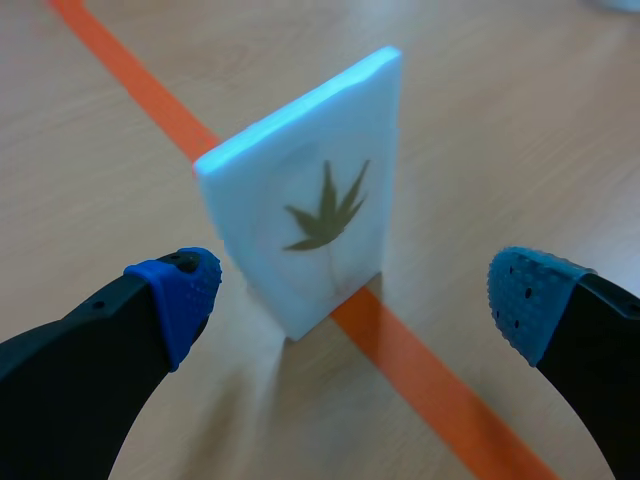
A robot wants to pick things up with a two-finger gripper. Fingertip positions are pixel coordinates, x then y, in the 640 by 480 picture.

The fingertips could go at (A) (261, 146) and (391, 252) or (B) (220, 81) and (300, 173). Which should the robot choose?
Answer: A

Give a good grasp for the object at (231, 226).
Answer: [[145, 279], [445, 135]]

